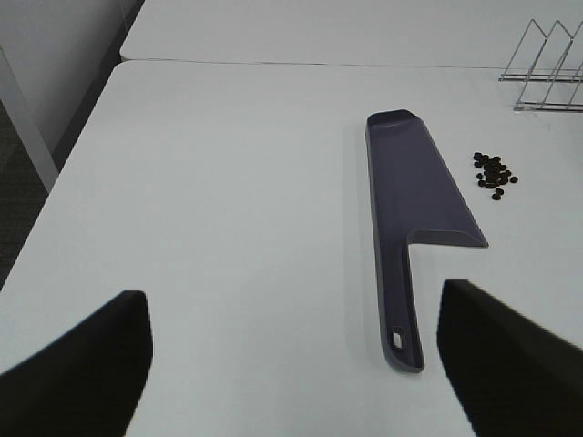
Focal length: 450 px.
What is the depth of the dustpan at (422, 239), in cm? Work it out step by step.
True span ≈ 10.6 cm
Edges: (373, 243), (483, 235)
Span in pixels = √((483 − 373)² + (243 − 235)²) = 110 px
Depth = focal length × true span / span in pixels = 450 × 10.6 / 110 = 43.4 cm
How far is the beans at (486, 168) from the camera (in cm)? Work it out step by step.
True span ≈ 4.5 cm
Edges: (474, 156), (503, 185)
Span in pixels = √((503 − 474)² + (185 − 156)²) = 41 px
Depth = focal length × true span / span in pixels = 450 × 4.5 / 41 = 49.4 cm
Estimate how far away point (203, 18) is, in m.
0.701
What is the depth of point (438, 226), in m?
0.438
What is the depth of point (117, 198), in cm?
45.8
